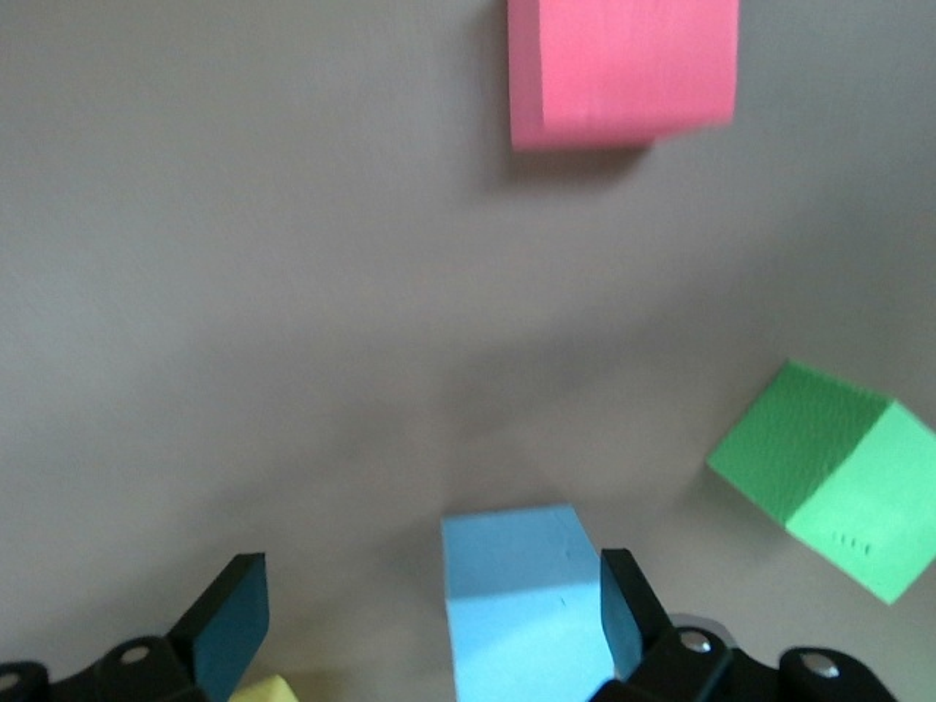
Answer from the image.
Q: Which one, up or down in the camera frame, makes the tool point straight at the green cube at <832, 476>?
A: up
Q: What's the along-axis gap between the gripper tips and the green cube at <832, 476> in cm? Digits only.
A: 4.1
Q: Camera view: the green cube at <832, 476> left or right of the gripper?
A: right
